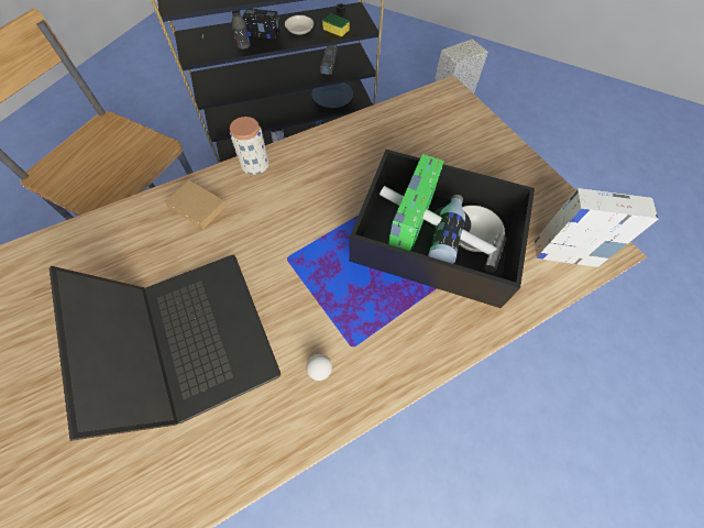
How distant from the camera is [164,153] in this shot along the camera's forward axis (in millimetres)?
1444

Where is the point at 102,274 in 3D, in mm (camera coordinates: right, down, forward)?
(-637, 27, 966)

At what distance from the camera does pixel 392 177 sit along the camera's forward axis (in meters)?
1.099

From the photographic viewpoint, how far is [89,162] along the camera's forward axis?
1416 millimetres

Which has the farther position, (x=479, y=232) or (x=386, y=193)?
(x=479, y=232)

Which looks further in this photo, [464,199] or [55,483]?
[464,199]

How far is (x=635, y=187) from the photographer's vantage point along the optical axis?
2.002 meters

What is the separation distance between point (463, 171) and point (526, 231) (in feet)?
0.741

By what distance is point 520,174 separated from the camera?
1.152 m

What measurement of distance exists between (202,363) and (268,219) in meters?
0.418

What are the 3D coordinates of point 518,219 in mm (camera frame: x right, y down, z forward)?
(437, -117, 993)

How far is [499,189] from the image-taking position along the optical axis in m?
1.001

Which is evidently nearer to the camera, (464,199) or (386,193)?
(386,193)

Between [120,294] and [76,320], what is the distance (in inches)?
5.42

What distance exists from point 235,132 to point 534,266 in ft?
2.846

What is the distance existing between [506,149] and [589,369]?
0.984m

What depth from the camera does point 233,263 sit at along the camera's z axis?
0.975 metres

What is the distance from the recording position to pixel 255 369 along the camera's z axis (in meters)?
0.848

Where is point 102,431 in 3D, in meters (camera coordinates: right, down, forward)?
(-0.428, 0.288, 0.650)

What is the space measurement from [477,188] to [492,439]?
957mm

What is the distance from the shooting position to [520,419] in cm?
144.4
